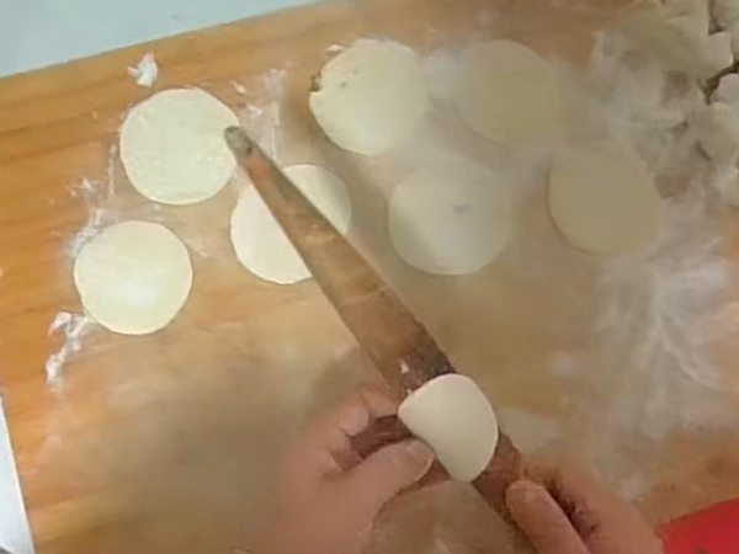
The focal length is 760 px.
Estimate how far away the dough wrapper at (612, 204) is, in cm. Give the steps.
Opposite edges: (547, 200), (661, 200)
True size ≈ 7.2 cm
Apparent size = 661 - 547 = 114 px
Distance = focal length · true size / apparent size = 760 · 7.2 / 114 = 48.0 cm
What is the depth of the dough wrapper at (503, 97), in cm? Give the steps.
Opposite edges: (453, 93), (563, 93)
True size ≈ 7.0 cm
Apparent size = 563 - 453 = 110 px
Distance = focal length · true size / apparent size = 760 · 7.0 / 110 = 48.4 cm
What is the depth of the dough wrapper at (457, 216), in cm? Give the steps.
Opposite edges: (387, 216), (512, 216)
True size ≈ 7.7 cm
Apparent size = 512 - 387 = 125 px
Distance = focal length · true size / apparent size = 760 · 7.7 / 125 = 46.8 cm
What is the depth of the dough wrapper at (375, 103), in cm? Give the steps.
Opposite edges: (309, 97), (428, 97)
True size ≈ 7.6 cm
Apparent size = 428 - 309 = 119 px
Distance = focal length · true size / apparent size = 760 · 7.6 / 119 = 48.5 cm
